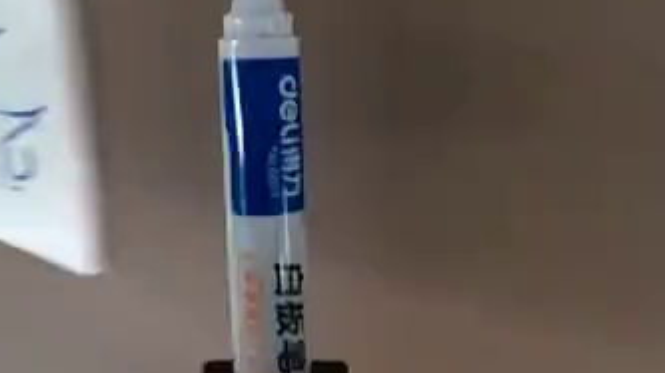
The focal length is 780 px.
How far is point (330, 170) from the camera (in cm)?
29.4
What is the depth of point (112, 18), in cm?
30.5
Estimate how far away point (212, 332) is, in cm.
38.2
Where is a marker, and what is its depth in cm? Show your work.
Position in the image: (260, 48)
Endpoints: (229, 244), (305, 242)
Size in the image = sqrt((305 - 229)**2 + (244 - 242)**2) = 76 px
True size ~ 1.4 cm
Depth = focal length * true size / size in the image = 780 * 1.4 / 76 = 14.4 cm
